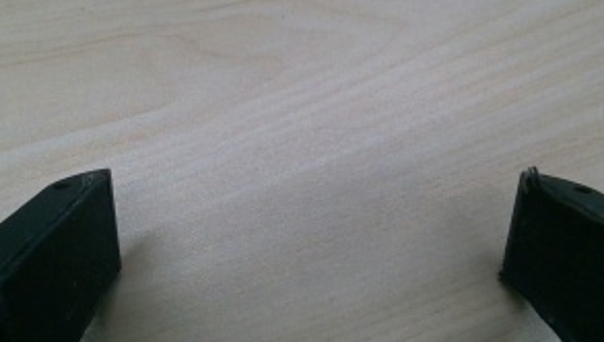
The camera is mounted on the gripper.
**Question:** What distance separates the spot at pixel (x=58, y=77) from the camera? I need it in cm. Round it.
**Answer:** The spot at pixel (x=58, y=77) sits about 12 centimeters away.

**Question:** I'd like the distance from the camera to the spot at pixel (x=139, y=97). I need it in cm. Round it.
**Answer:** 12 centimeters, roughly.

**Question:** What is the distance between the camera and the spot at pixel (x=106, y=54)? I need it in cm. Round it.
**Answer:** I'd say 13 centimeters.

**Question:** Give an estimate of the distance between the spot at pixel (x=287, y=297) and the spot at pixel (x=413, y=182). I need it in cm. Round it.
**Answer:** Looks like 4 centimeters.

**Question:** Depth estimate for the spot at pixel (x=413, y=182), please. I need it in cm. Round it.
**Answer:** Close to 11 centimeters.

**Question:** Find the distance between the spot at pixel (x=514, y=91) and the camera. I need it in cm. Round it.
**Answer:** Depth: 13 centimeters.

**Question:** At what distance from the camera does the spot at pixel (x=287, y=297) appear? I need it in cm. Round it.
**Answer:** Depth: 10 centimeters.

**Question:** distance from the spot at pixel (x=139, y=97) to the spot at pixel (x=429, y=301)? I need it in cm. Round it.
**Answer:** ~9 centimeters

